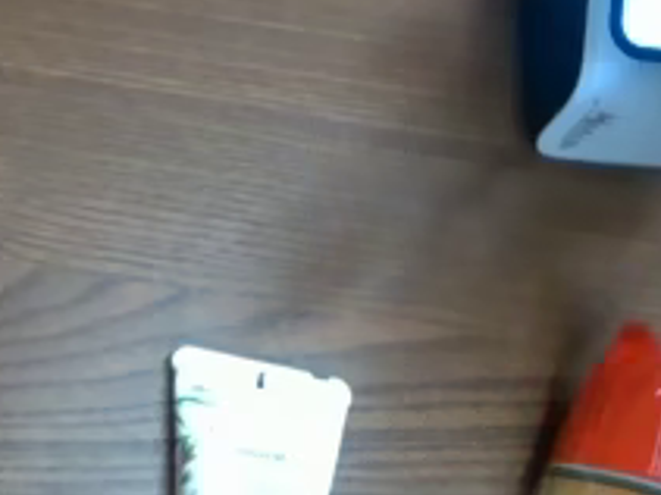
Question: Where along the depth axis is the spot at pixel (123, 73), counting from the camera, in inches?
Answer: 18.1

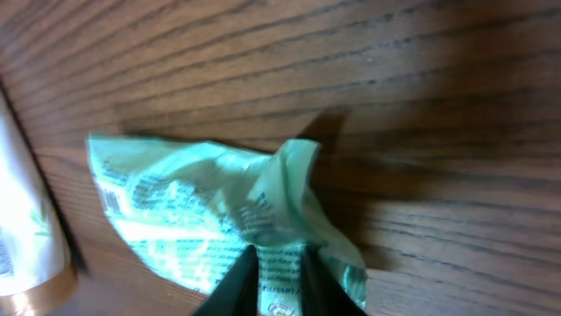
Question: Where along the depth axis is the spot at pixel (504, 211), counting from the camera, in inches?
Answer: 3.3

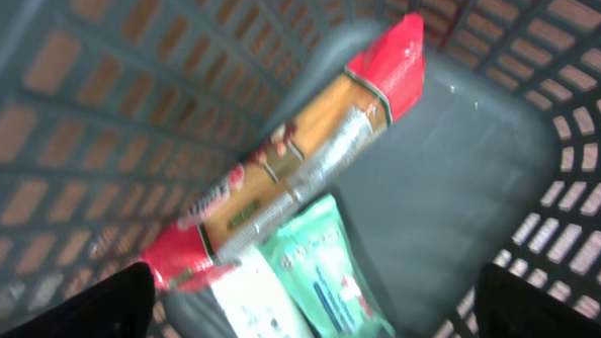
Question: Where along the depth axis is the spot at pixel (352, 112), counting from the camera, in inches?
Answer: 10.0

